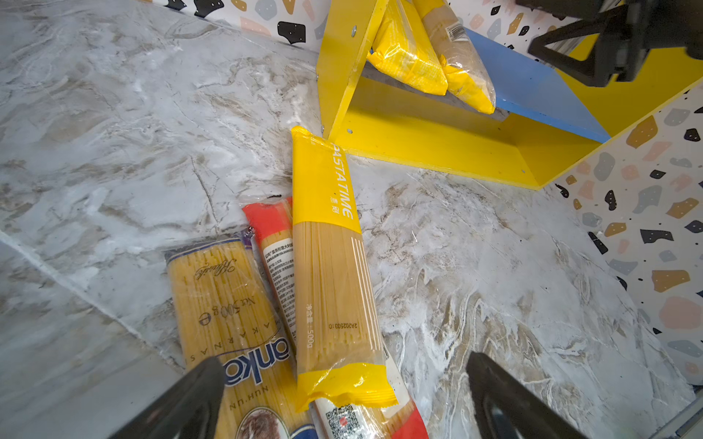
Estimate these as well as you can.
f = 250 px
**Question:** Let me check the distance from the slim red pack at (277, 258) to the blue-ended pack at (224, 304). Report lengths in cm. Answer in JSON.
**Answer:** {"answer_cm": 6.1}

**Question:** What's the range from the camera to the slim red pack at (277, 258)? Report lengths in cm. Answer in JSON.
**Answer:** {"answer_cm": 25.1}

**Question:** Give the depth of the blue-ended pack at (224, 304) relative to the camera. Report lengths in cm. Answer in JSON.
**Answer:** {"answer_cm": 21.0}

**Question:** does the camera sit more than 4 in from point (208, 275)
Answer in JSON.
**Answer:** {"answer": true}

